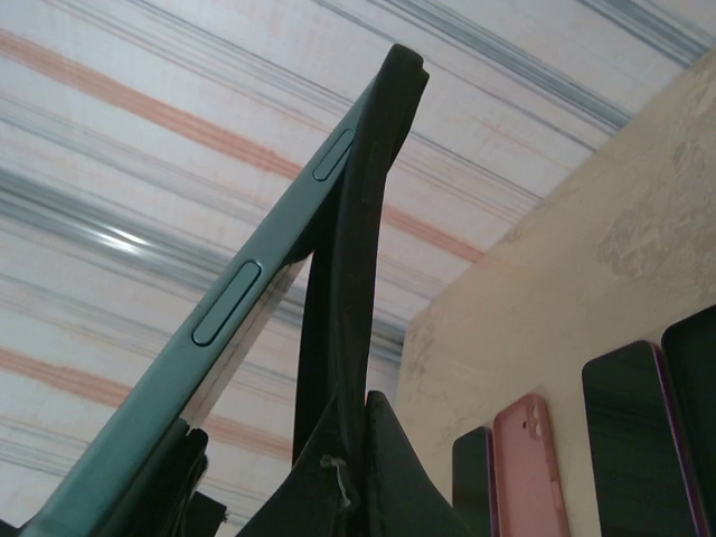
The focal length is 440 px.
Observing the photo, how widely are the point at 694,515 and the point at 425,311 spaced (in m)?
0.542

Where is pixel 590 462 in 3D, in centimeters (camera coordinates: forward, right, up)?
(35.1, 18.9, -15.8)

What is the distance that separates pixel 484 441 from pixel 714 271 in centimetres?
27.0

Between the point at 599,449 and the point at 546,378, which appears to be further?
the point at 546,378

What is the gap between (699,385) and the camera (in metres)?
0.291

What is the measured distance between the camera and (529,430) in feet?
1.383

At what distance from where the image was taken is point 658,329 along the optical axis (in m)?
0.341

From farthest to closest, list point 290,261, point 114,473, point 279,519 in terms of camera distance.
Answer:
1. point 290,261
2. point 114,473
3. point 279,519

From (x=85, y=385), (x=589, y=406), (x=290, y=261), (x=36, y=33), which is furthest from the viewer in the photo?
(x=85, y=385)

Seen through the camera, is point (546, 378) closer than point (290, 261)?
No

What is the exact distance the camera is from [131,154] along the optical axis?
65.5 centimetres

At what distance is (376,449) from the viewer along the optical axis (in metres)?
0.070

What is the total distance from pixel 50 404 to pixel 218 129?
46.3 centimetres

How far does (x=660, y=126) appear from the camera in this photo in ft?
1.386

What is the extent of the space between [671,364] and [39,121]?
0.810 meters

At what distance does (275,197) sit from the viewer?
0.668 metres

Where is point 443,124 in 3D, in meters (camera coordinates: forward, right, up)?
(0.522, 0.105, 0.167)

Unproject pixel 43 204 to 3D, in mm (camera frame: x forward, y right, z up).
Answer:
(754, -539, 106)

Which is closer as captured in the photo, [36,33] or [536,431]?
[536,431]

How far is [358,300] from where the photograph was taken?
0.082 meters

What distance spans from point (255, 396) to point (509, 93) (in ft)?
1.945

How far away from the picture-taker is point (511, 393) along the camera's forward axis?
0.478m

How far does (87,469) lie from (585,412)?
1.302 ft
